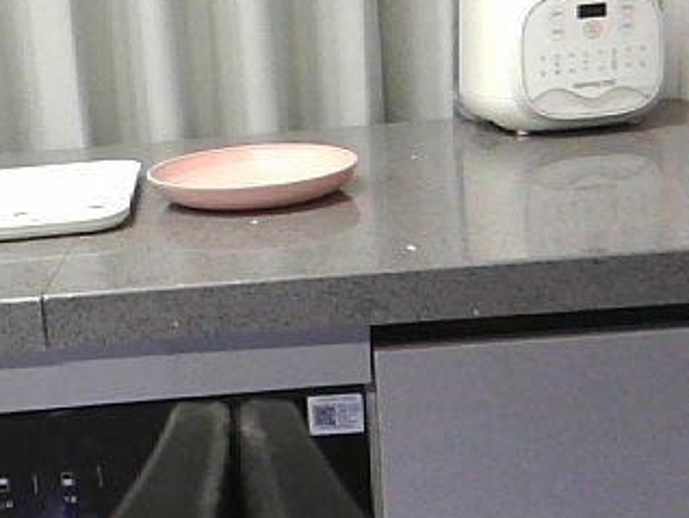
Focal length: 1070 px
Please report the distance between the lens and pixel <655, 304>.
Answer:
Its depth is about 30.2 in.
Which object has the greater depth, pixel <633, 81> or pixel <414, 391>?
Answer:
It would be pixel <633, 81>.
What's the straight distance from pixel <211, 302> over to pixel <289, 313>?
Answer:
Straight line: 2.2 in.
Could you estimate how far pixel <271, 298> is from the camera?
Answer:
Approximately 29.2 in.
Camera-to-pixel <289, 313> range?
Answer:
29.4 in.
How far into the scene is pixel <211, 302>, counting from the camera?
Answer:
Approximately 29.1 in.
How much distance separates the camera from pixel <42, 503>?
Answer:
30.9 in from the camera.
